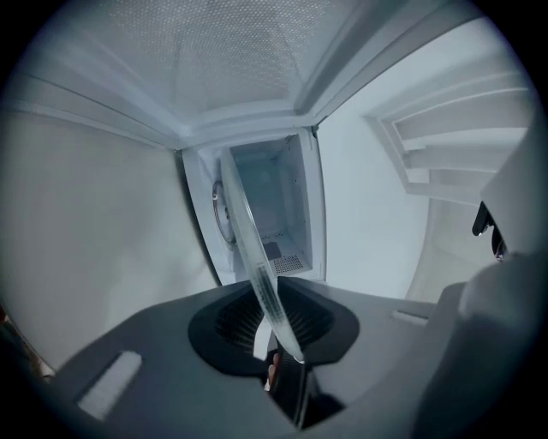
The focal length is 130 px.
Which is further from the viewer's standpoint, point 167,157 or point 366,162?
point 366,162

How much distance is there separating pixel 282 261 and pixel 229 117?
0.32m

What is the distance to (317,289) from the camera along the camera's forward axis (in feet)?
0.27

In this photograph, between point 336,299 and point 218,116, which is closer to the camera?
point 336,299

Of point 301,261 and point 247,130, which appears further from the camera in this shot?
point 301,261

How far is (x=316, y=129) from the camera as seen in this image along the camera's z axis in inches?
7.31

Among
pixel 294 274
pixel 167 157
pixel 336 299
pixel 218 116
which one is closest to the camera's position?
pixel 336 299

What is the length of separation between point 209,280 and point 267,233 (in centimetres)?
29.0

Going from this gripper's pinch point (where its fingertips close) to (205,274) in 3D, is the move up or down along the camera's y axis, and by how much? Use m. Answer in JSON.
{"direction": "down", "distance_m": 0.067}

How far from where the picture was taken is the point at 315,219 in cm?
23.6

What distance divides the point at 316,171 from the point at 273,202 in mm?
275

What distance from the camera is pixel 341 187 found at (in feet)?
2.05

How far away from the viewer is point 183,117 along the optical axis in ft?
0.35

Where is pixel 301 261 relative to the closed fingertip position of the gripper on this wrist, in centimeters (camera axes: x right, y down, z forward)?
(6.5, 5.6, 19.4)

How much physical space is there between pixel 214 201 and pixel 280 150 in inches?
8.30

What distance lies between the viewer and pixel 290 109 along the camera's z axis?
0.14 meters

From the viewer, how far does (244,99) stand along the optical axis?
0.11 m

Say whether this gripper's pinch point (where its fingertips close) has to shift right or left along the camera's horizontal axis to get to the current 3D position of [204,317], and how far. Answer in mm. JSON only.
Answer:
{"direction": "left", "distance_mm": 44}

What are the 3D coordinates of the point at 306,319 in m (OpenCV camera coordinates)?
(0.024, 0.071, 0.075)

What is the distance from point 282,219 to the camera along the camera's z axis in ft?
1.62

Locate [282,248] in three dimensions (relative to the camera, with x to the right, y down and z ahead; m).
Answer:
(0.033, 0.094, 0.385)

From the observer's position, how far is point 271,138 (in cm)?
20.1

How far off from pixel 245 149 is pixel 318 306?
375 millimetres

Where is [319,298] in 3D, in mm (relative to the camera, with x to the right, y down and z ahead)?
(30, 50, 70)

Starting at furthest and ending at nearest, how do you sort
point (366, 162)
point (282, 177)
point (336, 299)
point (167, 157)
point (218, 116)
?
point (366, 162) → point (282, 177) → point (167, 157) → point (218, 116) → point (336, 299)

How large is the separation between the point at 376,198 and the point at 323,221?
2.361ft

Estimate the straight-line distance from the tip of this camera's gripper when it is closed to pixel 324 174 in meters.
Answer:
0.19
